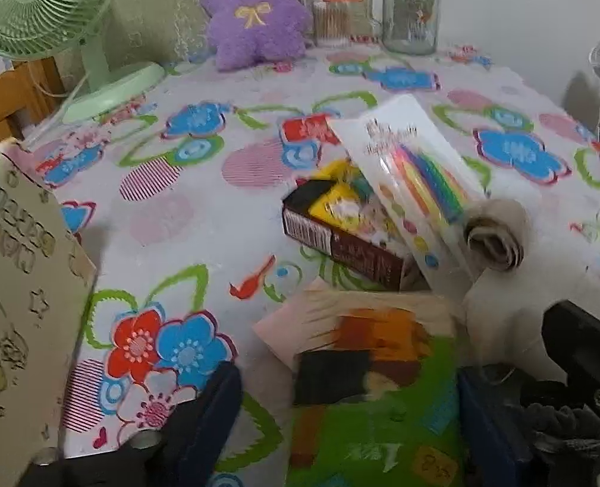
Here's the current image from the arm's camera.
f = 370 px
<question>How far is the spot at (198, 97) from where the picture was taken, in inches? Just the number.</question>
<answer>14.9</answer>
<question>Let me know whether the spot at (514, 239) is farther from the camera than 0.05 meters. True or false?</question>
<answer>True</answer>
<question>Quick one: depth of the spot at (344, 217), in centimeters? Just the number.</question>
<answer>17.1</answer>
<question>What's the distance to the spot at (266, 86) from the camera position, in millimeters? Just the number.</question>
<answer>375</answer>
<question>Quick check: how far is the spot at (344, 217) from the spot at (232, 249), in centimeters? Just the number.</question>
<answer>6.5</answer>
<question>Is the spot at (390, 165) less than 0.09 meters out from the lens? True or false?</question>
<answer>False</answer>
